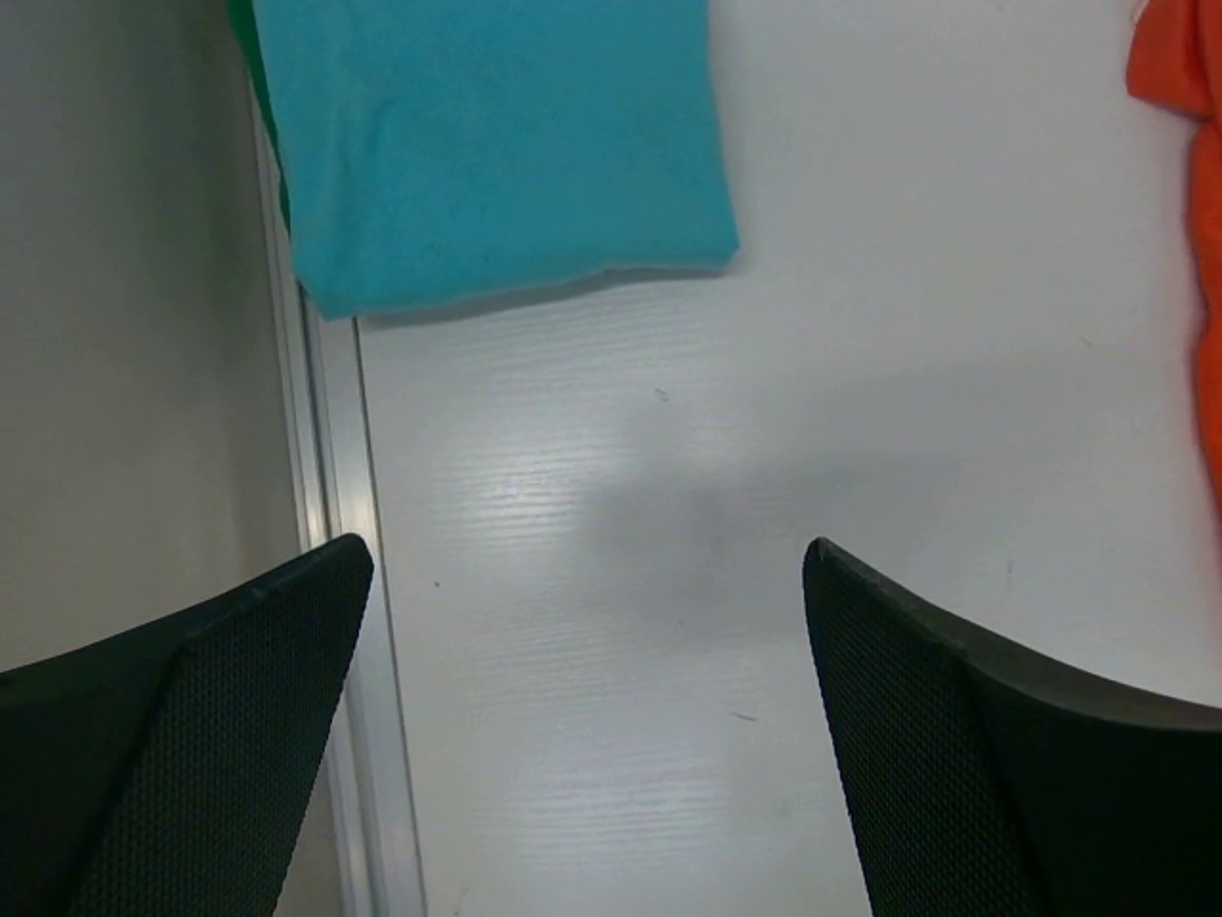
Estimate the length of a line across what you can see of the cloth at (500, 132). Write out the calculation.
Real size ≈ 18.7 cm
Endpoints: (282, 161), (713, 105)
Size in pixels = sqrt((713 - 282)^2 + (161 - 105)^2) = 435 px
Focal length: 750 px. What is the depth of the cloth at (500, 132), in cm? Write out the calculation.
Distance = focal length * real size / size in pixels = 750 * 18.7 / 435 = 32.2 cm
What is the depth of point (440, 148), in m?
0.319
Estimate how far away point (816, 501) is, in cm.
37.9
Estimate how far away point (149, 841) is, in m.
0.079
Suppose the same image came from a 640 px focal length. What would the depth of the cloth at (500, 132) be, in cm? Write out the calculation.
Distance = focal length * real size / size in pixels = 640 * 18.7 / 435 = 27.5 cm
